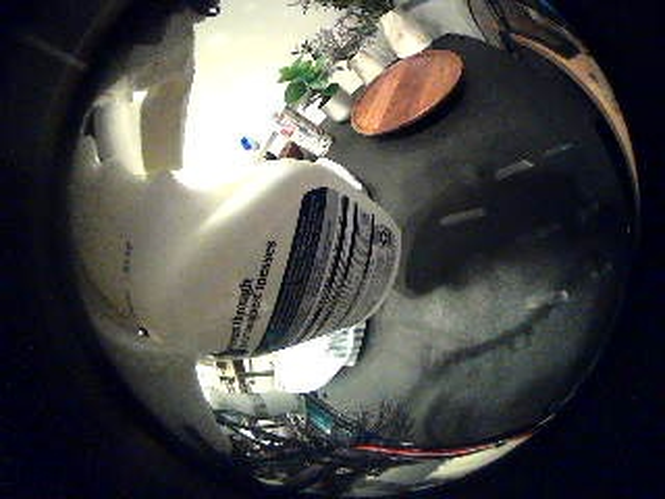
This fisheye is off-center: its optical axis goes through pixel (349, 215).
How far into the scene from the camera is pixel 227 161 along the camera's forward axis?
0.844 m

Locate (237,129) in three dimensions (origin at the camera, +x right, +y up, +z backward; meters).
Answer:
(-0.683, 0.471, -0.703)

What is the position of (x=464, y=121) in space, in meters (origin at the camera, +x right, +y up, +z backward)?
(0.161, 0.131, -0.178)

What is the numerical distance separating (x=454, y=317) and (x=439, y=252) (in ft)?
0.238

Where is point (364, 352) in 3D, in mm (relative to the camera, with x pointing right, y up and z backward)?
(13, -198, -169)

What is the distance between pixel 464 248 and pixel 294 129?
45.3cm

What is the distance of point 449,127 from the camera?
0.636 feet

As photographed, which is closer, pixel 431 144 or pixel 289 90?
pixel 431 144

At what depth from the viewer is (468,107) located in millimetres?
176

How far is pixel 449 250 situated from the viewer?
15.2 centimetres

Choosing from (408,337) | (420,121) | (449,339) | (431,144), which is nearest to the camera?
(449,339)

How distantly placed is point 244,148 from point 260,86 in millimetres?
365

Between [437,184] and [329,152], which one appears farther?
[329,152]

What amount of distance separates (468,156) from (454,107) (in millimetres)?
108

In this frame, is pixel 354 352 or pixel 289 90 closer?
pixel 354 352

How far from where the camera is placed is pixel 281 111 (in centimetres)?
34.7

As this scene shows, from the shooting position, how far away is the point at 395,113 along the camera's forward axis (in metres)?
0.235

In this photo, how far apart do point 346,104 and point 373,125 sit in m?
0.199

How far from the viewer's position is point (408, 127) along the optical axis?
0.255 m

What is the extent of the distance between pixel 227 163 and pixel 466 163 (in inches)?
49.74

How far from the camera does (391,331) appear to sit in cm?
16.0

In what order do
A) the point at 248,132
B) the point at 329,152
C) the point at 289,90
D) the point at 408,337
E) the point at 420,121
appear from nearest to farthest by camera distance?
the point at 408,337 < the point at 420,121 < the point at 289,90 < the point at 329,152 < the point at 248,132

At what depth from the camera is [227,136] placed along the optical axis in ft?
2.307
